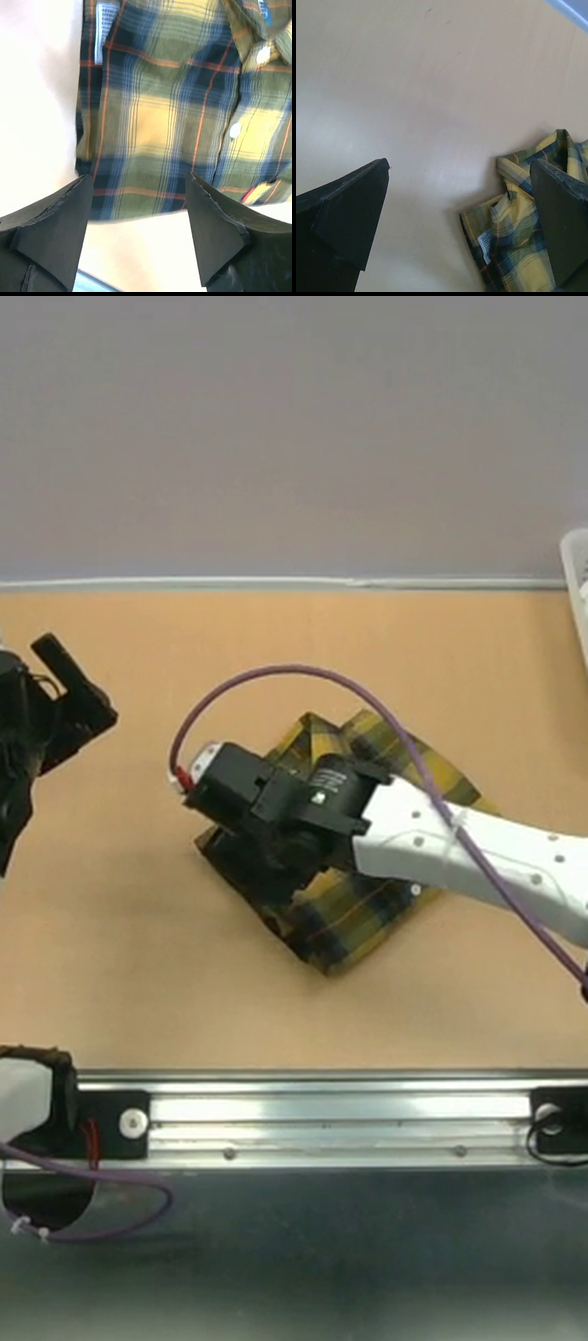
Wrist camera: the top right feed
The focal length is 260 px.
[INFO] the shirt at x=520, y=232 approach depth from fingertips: 4.3 cm
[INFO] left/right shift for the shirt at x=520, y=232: 8.7 cm right
